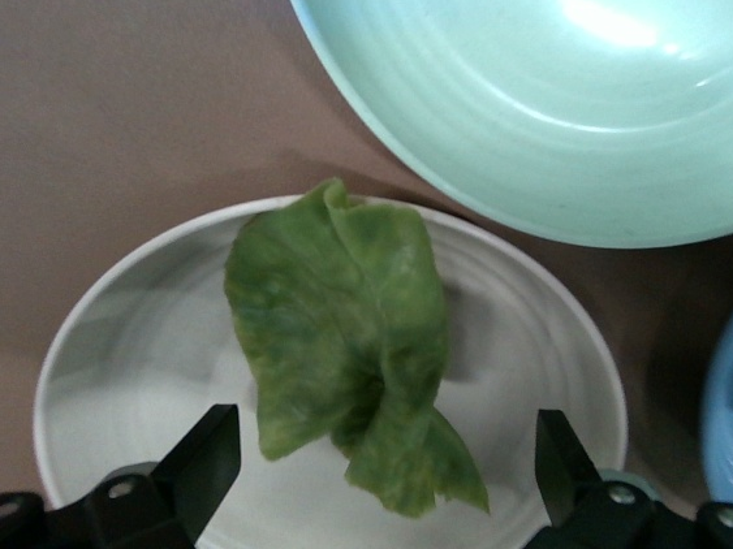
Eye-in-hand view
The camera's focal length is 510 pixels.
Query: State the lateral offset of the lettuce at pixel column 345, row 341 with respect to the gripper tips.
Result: Left: 13 millimetres
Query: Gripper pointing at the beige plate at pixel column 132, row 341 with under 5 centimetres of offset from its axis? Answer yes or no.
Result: No
